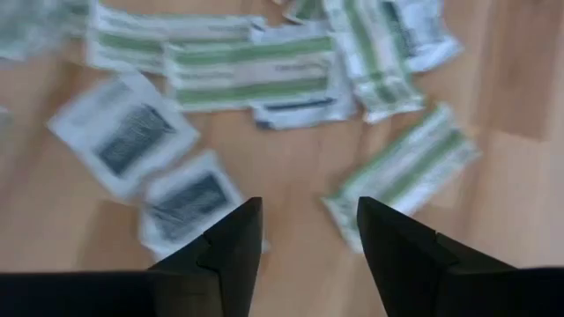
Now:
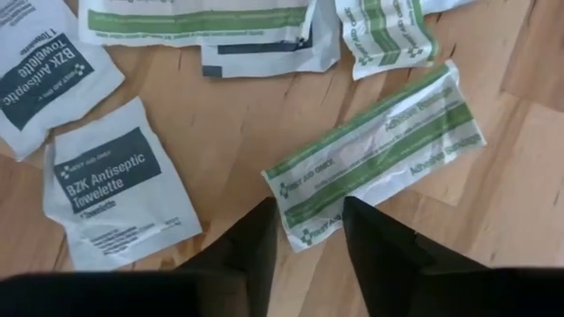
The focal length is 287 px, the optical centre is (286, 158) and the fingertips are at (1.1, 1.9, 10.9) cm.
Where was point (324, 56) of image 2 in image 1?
[344, 109]
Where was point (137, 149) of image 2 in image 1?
[209, 186]
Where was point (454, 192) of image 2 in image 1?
[452, 199]
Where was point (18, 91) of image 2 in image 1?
[121, 151]
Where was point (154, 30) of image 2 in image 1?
[219, 99]
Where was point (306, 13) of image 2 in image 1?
[330, 80]
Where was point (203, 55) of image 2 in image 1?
[255, 114]
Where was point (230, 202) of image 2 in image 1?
[289, 219]
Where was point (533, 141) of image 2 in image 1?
[499, 156]
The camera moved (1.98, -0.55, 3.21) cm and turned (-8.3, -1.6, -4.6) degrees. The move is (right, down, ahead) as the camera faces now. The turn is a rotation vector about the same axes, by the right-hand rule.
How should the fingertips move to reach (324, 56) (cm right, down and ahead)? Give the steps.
In image 1: (344, 109)
Lens distortion: small
With the camera's turn undone = (344, 109) rotated by (8.3, 1.6, 4.6) degrees = (360, 70)
Disparity in x = 360 − 324 = 36 px
Pixels from centre = 360 − 286 = 74 px
Depth = (focal length × move right − pixels from centre × move ahead) ÷ disparity = (287 × 1.98 − 74 × 3.21) ÷ 36 = (568.26 − 237.54) ÷ 36 = 330.72 ÷ 36 = 9.2 cm
Right of the camera = (x − centre x) × depth ÷ focal length = (324 − 286) × 9.2 ÷ 287 = 1.2 cm
Down from the camera = (y − centre y) × depth ÷ focal length = (56 − 158) × 9.2 ÷ 287 = -3.3 cm
Offset = (right, down, depth) − fingertips = (1.2, -3.3, 9.2) − (1.1, 1.9, 10.9) = (0.1, -5.2, -1.7) cm
Between the fingers? no
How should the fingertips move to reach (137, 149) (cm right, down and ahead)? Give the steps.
In image 1: (209, 186)
Lens distortion: small
With the camera's turn undone = (209, 186) rotated by (8.3, 1.6, 4.6) degrees = (217, 138)
Disparity in x = 217 − 137 = 80 px
Pixels from centre = 217 − 286 = -69 px
Depth = (focal length × move right − pixels from centre × move ahead) ÷ disparity = (287 × 1.98 − (-69) × 3.21) ÷ 80 = (568.26 − (-221.49)) ÷ 80 = 789.75 ÷ 80 = 9.9 cm
Right of the camera = (x − centre x) × depth ÷ focal length = (137 − 286) × 9.9 ÷ 287 = -5.1 cm
Down from the camera = (y − centre y) × depth ÷ focal length = (149 − 158) × 9.9 ÷ 287 = -0.3 cm
Offset = (right, down, depth) − fingertips = (-5.1, -0.3, 9.9) − (1.1, 1.9, 10.9) = (-6.2, -2.2, -1.0) cm
Between the fingers? no
